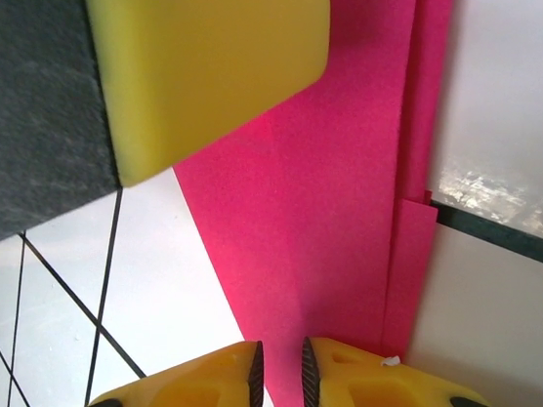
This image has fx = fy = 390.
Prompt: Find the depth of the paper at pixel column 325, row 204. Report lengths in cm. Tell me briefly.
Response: Around 9.0 cm.

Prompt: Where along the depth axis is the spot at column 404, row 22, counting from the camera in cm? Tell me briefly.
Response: Roughly 7.7 cm from the viewpoint.

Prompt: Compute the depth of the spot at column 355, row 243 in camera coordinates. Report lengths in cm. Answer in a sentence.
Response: The camera is 8.6 cm from the spot at column 355, row 243.

